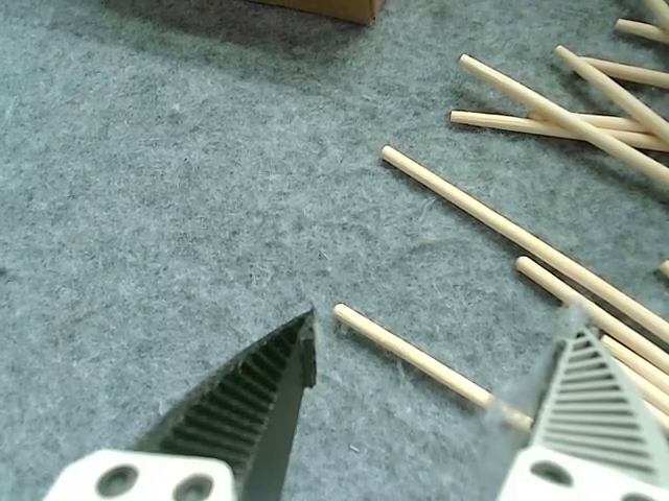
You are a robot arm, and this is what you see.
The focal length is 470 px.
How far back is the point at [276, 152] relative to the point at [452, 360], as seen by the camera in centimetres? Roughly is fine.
4 centimeters
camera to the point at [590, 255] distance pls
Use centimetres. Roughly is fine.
18 centimeters
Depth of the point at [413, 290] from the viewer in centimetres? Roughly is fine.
18 centimeters
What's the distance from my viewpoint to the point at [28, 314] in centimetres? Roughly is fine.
20 centimeters
